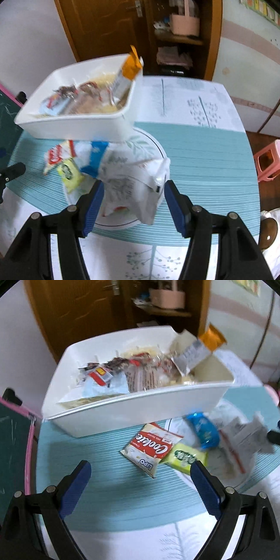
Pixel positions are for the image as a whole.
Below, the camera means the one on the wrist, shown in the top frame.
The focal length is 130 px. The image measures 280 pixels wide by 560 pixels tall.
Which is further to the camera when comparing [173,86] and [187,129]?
[173,86]

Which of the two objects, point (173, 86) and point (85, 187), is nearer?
point (85, 187)

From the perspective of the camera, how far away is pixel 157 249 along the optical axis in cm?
14.4

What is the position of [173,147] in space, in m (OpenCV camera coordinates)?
(0.062, 0.013, 0.239)

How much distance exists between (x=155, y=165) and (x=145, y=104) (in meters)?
0.184

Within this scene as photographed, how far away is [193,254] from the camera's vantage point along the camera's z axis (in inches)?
1.53

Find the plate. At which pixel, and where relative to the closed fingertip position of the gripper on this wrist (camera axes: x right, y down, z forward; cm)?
[155, 148], offset (3.3, -2.8, 11.4)

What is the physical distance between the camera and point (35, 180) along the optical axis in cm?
22.2

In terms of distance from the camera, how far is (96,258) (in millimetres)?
138

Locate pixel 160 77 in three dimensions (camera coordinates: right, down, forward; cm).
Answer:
(6.4, -19.3, 37.6)

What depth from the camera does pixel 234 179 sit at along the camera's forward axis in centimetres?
18.9

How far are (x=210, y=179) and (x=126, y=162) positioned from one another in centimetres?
15.3

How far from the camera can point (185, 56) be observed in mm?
880

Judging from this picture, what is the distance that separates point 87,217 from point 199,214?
0.070 meters

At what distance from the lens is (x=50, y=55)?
2.684ft

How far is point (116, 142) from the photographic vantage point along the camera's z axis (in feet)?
0.838

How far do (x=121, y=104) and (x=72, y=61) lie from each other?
139.9 cm

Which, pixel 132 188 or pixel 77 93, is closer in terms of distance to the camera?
pixel 132 188
